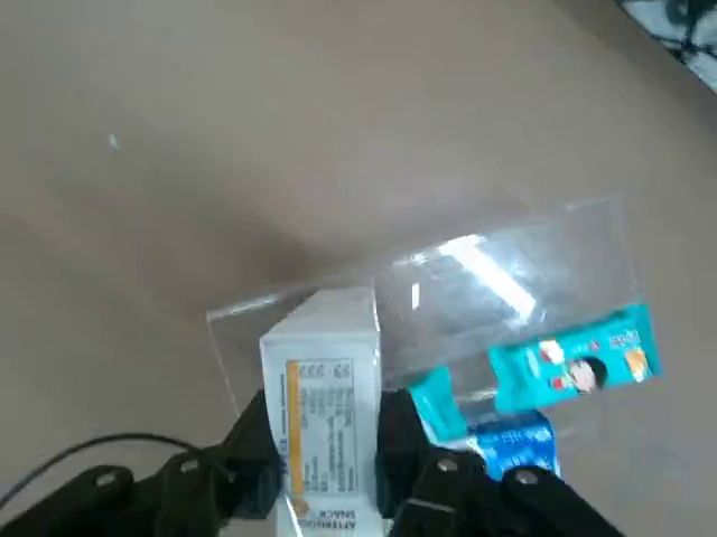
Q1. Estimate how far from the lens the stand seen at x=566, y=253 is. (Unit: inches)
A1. 11.4 in

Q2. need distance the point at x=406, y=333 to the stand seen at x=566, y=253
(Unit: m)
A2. 0.121 m

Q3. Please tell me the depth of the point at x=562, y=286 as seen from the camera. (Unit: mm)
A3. 292 mm

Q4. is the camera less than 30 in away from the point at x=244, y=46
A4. yes

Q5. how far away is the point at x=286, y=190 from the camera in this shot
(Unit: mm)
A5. 434 mm

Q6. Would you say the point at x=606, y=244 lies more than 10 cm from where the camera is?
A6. yes

